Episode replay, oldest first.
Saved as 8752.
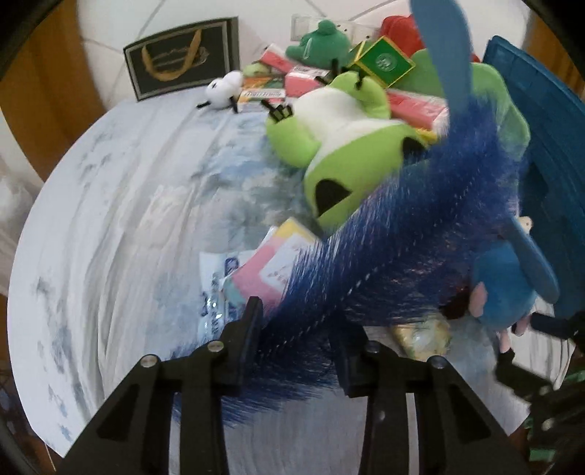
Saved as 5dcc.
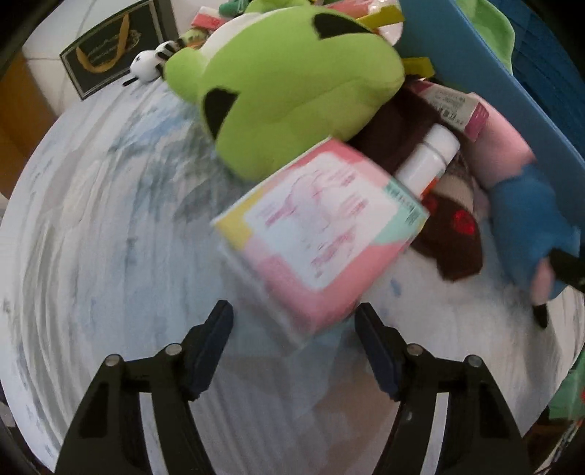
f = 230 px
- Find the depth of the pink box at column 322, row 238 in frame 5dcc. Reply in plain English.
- I'd say 3 inches.
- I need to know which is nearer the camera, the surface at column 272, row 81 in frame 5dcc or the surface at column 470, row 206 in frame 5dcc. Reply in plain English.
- Looks like the surface at column 272, row 81 in frame 5dcc.
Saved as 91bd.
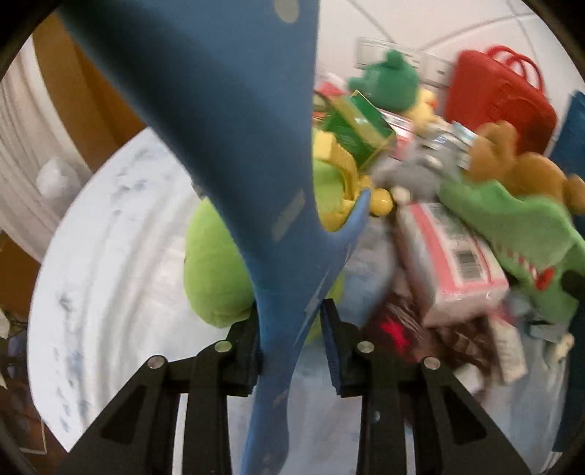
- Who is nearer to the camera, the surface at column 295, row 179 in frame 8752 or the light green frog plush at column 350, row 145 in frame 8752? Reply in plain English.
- The light green frog plush at column 350, row 145 in frame 8752 is closest.
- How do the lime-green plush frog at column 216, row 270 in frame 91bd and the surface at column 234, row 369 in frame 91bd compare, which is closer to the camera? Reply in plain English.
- The surface at column 234, row 369 in frame 91bd is closer to the camera.
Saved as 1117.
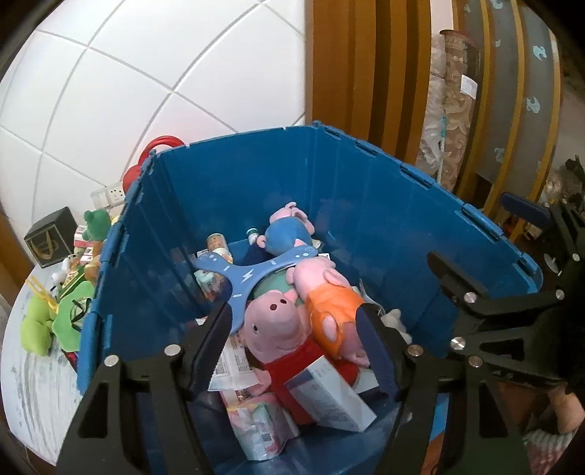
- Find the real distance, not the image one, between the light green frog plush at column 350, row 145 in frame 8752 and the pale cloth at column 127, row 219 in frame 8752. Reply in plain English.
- I get 10 inches.
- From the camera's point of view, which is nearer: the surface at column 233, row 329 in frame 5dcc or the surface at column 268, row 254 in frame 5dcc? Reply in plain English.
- the surface at column 268, row 254 in frame 5dcc
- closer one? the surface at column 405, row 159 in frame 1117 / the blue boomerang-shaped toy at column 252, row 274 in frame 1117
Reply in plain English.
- Pretty sure it's the blue boomerang-shaped toy at column 252, row 274 in frame 1117.
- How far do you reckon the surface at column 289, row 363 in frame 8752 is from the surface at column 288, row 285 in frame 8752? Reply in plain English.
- It's about 2 inches.
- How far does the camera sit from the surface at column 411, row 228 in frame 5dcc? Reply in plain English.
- Estimated at 3 inches.
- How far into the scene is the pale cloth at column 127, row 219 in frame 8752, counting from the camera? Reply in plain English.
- The depth is 9 inches.
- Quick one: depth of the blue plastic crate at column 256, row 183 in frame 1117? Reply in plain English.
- It's roughly 21 inches from the lens.
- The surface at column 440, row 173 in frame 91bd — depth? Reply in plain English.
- It's roughly 8 inches from the lens.
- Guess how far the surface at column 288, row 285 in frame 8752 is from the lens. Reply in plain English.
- Close to 5 inches.
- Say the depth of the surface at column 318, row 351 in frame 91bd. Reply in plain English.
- 7 inches or so.
